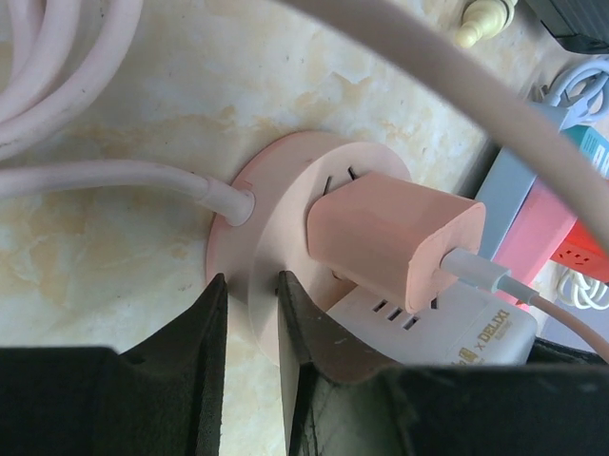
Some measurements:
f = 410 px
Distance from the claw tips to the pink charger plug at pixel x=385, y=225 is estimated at five centimetres.
